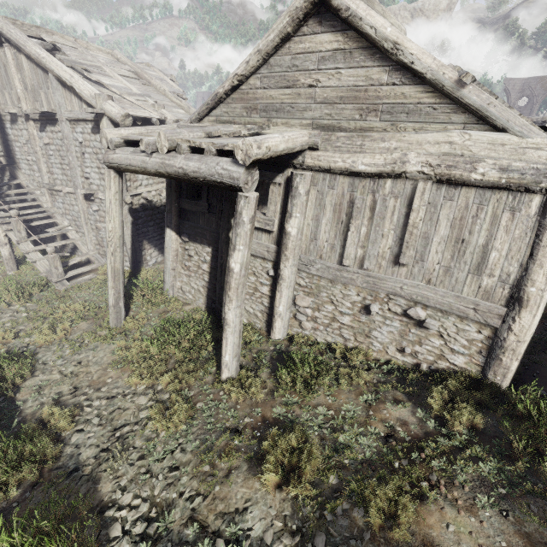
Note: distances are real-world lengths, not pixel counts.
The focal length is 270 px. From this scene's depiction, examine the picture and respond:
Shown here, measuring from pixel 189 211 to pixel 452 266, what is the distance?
7509 millimetres

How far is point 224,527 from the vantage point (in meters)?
3.79

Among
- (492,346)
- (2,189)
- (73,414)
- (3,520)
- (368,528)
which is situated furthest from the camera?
(2,189)

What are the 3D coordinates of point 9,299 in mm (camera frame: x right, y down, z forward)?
(-10093, 998, 10469)

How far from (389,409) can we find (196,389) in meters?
4.18

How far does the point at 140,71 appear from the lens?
1383 centimetres

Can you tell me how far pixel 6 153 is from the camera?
13.1 meters

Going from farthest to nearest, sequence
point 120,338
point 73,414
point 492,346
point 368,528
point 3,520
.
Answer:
point 120,338, point 73,414, point 492,346, point 3,520, point 368,528

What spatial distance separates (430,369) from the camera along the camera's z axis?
20.0ft

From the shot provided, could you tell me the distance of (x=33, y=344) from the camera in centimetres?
829

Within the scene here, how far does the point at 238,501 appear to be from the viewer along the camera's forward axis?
4.05 metres

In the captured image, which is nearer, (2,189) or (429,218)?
(429,218)

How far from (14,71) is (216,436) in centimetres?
1563

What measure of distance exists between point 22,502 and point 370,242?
779 centimetres

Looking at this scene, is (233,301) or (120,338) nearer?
(233,301)

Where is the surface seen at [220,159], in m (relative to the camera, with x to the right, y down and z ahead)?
(-1.03, -2.20, 5.27)

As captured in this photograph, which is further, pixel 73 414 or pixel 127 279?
pixel 127 279

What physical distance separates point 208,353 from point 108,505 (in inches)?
144

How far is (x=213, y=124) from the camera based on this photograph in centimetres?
773

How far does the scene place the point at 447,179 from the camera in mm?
5062

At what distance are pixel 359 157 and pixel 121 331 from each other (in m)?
8.46

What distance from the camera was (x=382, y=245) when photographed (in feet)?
19.7

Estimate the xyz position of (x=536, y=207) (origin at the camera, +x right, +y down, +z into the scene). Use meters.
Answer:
(4.39, -1.11, 4.57)
